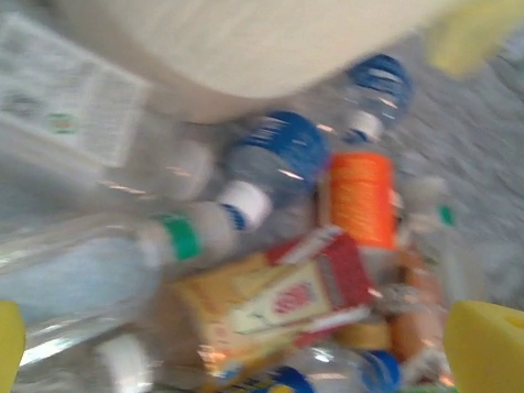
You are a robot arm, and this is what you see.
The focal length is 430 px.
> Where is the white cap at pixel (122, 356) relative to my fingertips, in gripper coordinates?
left 5.5 cm / down 11.2 cm / forward 8.6 cm
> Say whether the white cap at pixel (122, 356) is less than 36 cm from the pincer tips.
yes
